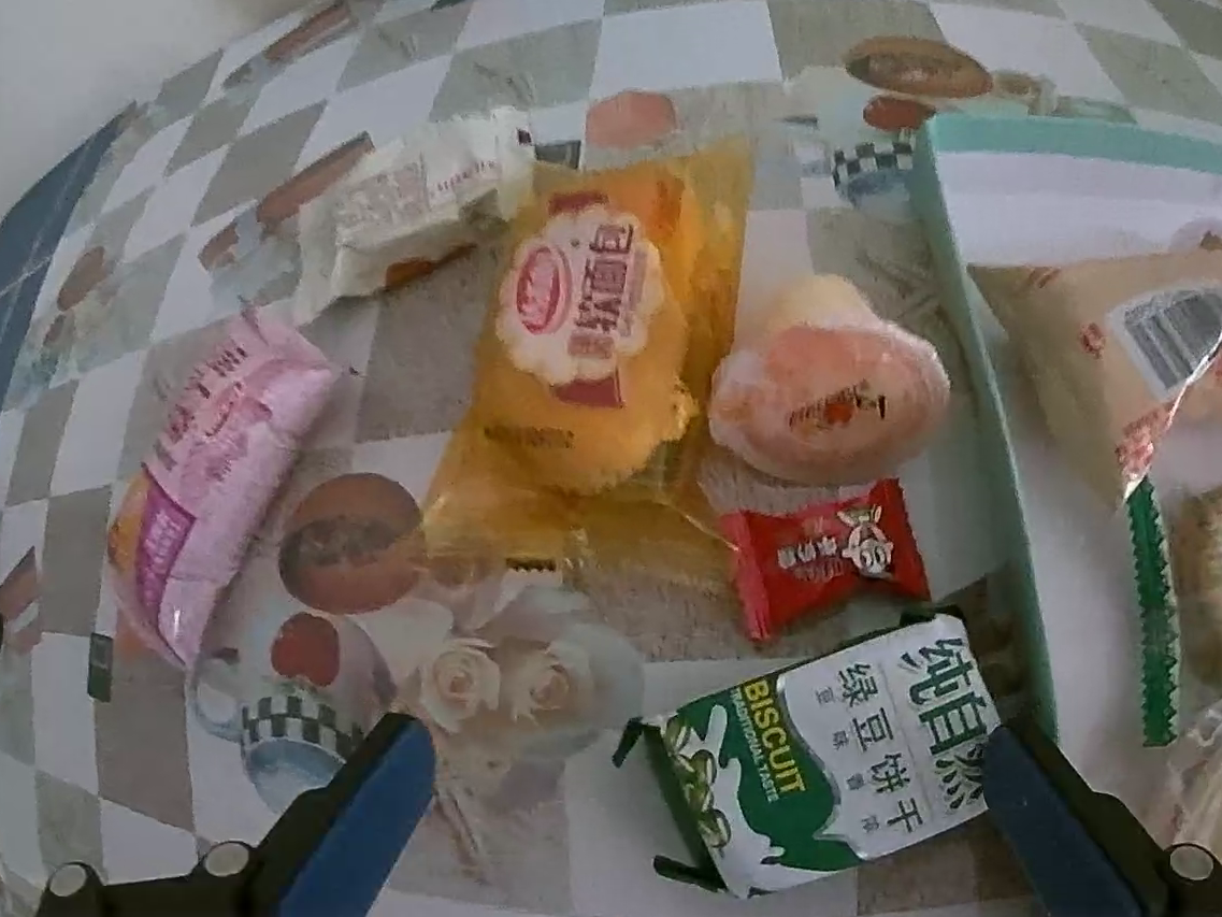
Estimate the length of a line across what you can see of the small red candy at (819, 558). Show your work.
Physical size ≈ 4.1 cm
Edge pixels: (734, 580), (913, 535)
Size in the image = √((913 - 734)² + (580 - 535)²) = 185 px
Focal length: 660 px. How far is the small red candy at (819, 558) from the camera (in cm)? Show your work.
Distance from the camera = focal length × physical size / size in the image = 660 × 4.1 / 185 = 14.6 cm
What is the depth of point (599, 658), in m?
0.150
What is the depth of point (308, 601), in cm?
16.3
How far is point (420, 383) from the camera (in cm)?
17.5
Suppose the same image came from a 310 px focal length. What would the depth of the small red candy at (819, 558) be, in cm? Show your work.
Distance from the camera = focal length × physical size / size in the image = 310 × 4.1 / 185 = 6.9 cm
